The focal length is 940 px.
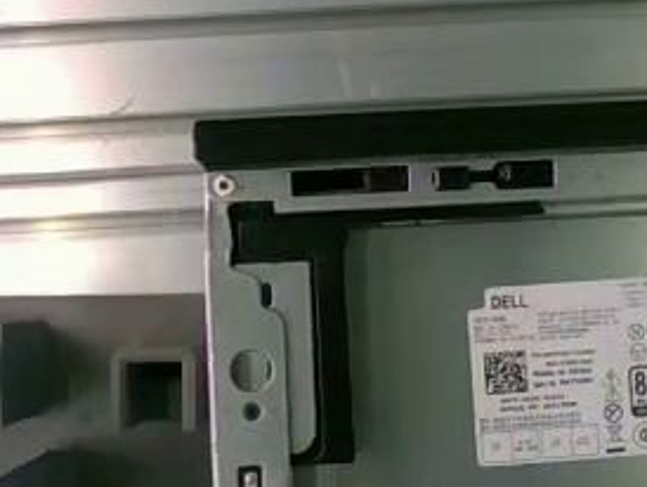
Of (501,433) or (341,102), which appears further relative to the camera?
(341,102)

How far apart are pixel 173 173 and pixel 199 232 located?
0.087 feet

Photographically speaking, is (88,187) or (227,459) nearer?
(227,459)

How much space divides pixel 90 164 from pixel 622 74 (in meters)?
0.222

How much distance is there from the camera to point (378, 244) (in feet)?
0.726

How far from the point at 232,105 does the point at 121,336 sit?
10.4 cm

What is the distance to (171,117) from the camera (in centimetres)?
38.7

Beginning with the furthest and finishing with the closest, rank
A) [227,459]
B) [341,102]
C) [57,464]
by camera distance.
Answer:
[341,102] > [57,464] > [227,459]

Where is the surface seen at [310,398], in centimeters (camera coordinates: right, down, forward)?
(-0.3, 3.5, 20.9)

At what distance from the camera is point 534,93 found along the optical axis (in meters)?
0.383

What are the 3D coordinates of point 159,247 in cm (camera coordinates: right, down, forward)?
(-6.6, 0.2, 38.5)

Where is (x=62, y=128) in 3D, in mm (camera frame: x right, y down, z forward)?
(-106, -47, 388)

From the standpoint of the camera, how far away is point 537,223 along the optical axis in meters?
0.221

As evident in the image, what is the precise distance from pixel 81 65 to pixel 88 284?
9.0 cm

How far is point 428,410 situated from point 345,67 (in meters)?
0.200

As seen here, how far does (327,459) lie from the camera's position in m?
0.212

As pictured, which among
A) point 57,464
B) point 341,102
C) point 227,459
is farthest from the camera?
point 341,102

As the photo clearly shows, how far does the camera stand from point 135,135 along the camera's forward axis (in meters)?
0.387

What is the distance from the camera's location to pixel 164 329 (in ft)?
1.237

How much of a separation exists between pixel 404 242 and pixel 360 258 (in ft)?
0.037

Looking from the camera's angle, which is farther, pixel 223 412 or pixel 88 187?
pixel 88 187

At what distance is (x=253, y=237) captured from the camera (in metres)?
0.212

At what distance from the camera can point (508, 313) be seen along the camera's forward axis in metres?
0.221
